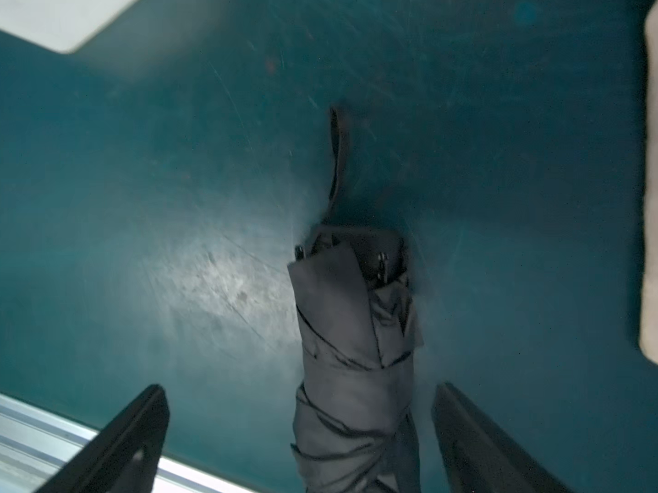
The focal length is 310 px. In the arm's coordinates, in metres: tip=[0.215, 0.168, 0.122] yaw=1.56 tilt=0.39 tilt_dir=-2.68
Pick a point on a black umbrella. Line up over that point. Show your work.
Black umbrella: pixel (353, 345)
Going straight down, the gripper lands at: (326, 333)
Gap right in the picture: about 0.014 m
Gap up in the picture: about -0.004 m
Picture right, in the arm's axes = (cos(yaw), sin(yaw)) = (cos(1.56), sin(1.56)) = (0.011, 1.000)
Picture up, in the arm's axes = (-sin(yaw), cos(yaw)) = (-1.000, 0.011)
Move = gap right * picture right + gap up * picture up = 0.014 * (0.011, 1.000) + (-0.004) * (-1.000, 0.011) = (0.004, 0.014) m
Goal = tip + move = (0.215, 0.168) + (0.004, 0.014) = (0.219, 0.182) m
Length of the move = sqrt(0.004^2 + 0.014^2) = 0.015 m
Lined up already (within 0.02 m)? 0.015 < 0.02, so yes
